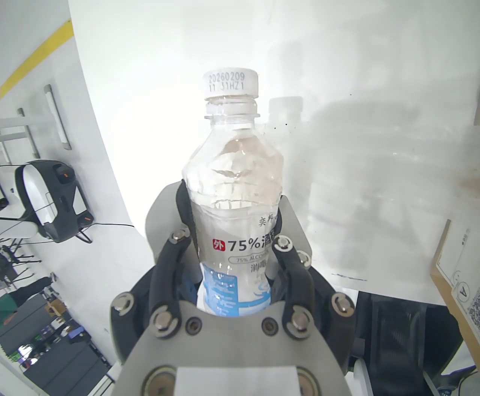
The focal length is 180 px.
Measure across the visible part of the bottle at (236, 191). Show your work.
Actual span ~ 5.2 cm
Endpoints: (188, 189), (280, 194)
Span in pixels = sqrt((280 - 188)**2 + (194 - 189)**2) = 92 px
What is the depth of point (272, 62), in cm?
14.9
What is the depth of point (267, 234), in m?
0.11
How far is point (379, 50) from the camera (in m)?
0.12
